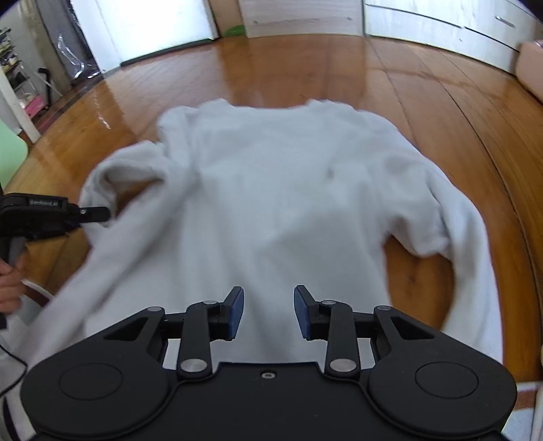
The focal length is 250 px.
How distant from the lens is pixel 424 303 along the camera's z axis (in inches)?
7.18

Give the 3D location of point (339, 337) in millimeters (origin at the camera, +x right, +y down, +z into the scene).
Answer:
(22, 30, 71)

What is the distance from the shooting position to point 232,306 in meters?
0.10

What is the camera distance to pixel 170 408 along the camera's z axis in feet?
0.14

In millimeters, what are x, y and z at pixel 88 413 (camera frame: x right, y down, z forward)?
(-38, 37, 34)

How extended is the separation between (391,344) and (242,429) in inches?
1.93

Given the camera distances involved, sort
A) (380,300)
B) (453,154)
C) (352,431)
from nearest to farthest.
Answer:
1. (352,431)
2. (380,300)
3. (453,154)

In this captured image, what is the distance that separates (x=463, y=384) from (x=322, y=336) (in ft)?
0.19

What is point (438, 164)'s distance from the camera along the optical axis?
27.6 centimetres

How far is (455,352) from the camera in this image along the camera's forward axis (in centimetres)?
5.4

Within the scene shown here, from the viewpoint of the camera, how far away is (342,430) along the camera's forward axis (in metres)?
0.04

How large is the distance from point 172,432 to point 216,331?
5.4cm

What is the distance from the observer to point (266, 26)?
0.75 m

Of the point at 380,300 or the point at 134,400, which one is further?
the point at 380,300

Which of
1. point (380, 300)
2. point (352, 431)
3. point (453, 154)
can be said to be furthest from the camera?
point (453, 154)

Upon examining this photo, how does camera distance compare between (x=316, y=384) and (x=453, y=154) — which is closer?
(x=316, y=384)

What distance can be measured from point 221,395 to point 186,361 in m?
0.01

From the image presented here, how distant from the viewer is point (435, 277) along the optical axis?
0.628 ft

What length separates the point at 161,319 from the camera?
8.2cm

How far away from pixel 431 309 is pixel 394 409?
0.18 m

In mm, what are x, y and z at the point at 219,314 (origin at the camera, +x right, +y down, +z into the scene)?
(-18, 29, 95)

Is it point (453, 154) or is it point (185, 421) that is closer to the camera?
point (185, 421)

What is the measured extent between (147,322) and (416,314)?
19.6 centimetres
